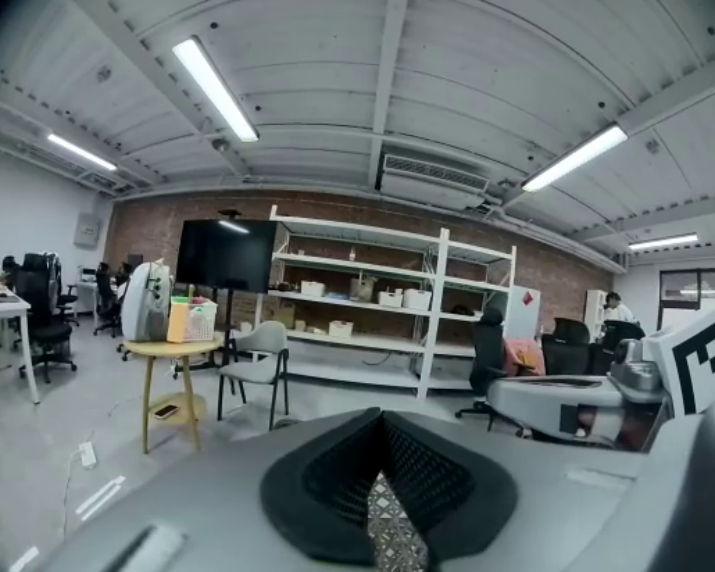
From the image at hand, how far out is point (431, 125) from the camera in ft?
6.025

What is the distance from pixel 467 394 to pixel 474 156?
2905mm

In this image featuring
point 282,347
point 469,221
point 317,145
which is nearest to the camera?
point 282,347

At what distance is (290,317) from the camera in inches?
92.36

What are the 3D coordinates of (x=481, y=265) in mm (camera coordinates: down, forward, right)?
(-342, 2909, 1881)

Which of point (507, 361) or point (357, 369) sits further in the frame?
point (357, 369)

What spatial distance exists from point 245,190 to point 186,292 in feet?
5.776

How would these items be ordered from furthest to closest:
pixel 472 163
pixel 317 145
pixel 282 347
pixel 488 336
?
pixel 317 145
pixel 472 163
pixel 488 336
pixel 282 347

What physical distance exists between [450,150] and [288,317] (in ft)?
8.350

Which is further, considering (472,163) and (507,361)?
(472,163)

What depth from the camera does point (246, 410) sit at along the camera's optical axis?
5.047 feet

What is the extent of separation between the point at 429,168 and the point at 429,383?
101.25 inches

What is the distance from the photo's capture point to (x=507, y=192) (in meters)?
2.479

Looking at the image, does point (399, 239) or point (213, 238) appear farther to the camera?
point (399, 239)

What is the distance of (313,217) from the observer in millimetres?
3003

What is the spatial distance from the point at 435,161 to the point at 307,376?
3.091 metres

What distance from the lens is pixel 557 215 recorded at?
257.3 cm

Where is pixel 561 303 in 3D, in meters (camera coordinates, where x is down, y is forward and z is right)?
(0.232, 2.860, 3.751)

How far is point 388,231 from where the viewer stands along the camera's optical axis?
2.307 m

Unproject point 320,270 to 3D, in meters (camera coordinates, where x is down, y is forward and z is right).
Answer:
(-0.226, 2.929, -0.522)

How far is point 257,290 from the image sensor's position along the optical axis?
1.962 meters

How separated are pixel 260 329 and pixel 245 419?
76.4 cm

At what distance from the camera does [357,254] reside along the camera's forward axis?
9.668 ft
